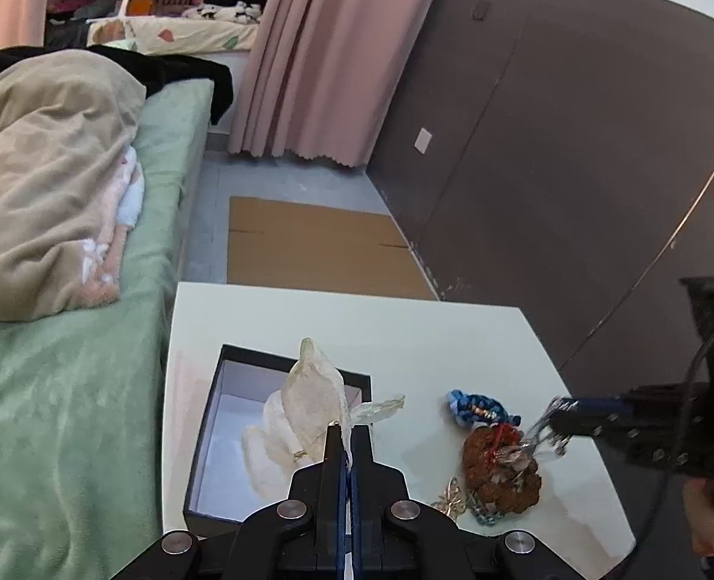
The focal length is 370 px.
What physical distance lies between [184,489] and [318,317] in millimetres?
209

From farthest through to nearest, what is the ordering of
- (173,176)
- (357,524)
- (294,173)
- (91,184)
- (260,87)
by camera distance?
1. (294,173)
2. (260,87)
3. (173,176)
4. (91,184)
5. (357,524)

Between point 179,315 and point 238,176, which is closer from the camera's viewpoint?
point 179,315

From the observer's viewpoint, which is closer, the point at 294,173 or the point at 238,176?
the point at 238,176

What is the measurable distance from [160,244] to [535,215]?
0.871 m

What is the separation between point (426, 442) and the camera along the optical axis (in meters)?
0.293

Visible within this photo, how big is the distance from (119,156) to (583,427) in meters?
0.634

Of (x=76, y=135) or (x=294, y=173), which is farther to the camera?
(x=294, y=173)

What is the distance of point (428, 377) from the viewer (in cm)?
35.0

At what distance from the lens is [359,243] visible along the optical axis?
1354mm

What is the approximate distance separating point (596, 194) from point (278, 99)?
4.277 feet

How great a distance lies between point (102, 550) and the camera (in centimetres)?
14.4

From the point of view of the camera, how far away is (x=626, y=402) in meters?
0.212

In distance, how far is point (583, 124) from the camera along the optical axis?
72.3 centimetres

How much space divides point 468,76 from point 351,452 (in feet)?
4.569

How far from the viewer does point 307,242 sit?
4.154 feet

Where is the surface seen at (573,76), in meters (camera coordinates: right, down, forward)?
(0.567, -0.587, 0.731)

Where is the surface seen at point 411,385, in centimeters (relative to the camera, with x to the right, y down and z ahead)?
(5.2, 8.9, 33.7)

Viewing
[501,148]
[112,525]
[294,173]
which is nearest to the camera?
[112,525]

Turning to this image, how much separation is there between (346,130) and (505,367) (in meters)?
1.523

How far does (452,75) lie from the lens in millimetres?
1230

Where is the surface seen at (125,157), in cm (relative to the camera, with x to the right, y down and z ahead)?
(-35.0, -21.9, 46.3)

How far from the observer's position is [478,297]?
1.077 meters
